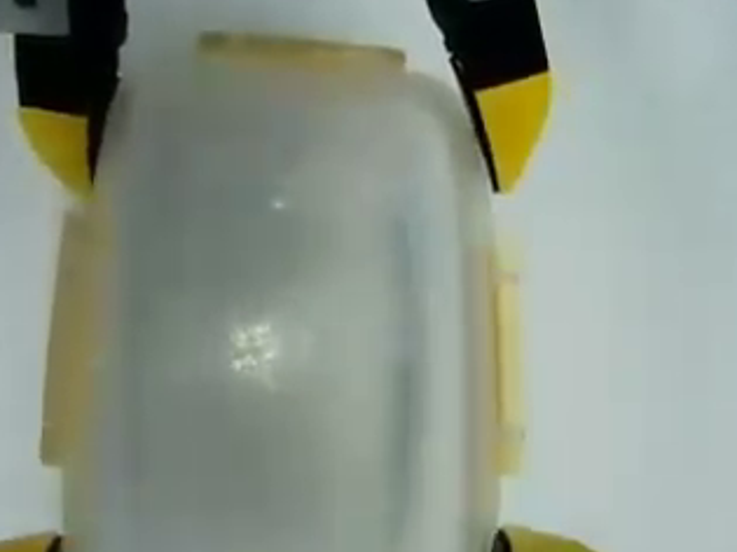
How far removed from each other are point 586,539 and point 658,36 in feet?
1.185

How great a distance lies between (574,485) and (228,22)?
0.880 feet

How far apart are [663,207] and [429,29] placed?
0.166 meters

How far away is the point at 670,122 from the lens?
0.926 feet

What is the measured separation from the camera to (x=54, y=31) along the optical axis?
8.1cm

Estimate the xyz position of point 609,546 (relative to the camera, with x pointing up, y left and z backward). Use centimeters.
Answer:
(-12.4, -12.2, -19.1)

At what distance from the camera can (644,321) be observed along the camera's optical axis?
227mm

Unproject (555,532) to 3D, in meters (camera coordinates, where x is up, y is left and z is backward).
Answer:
(-0.109, -0.087, -0.186)

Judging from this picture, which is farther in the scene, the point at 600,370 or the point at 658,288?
the point at 658,288

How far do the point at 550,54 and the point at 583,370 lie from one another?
18.1 centimetres

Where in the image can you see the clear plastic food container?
(279, 359)

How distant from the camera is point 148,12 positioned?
0.204m

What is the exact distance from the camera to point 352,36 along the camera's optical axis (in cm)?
22.6

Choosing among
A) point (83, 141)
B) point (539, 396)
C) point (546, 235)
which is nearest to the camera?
point (83, 141)

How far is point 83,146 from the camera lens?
0.108m

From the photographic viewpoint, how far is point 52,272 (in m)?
0.161

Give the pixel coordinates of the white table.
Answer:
(689, 265)

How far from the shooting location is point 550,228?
0.224 metres

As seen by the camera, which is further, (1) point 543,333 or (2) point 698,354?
(2) point 698,354
